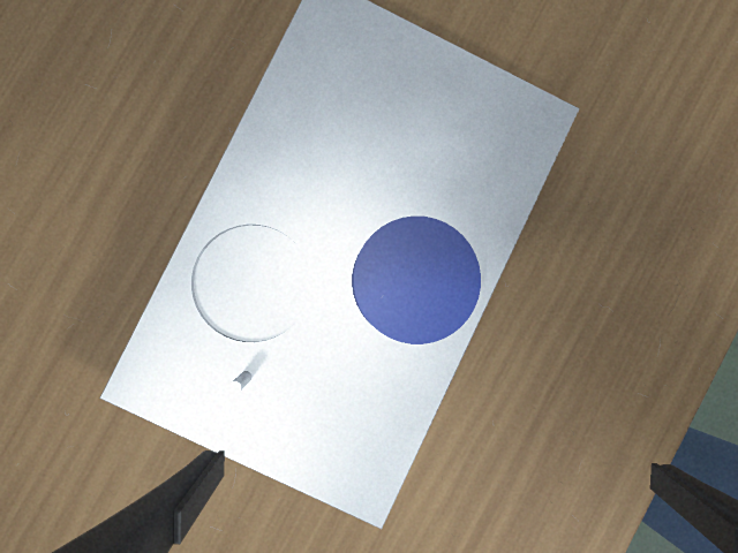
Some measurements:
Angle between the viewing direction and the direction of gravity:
4 deg
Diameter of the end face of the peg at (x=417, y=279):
51 mm
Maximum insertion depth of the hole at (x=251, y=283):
5 mm
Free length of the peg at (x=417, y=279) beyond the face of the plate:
21 mm
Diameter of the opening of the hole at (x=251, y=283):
51 mm
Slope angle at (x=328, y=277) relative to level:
0 deg
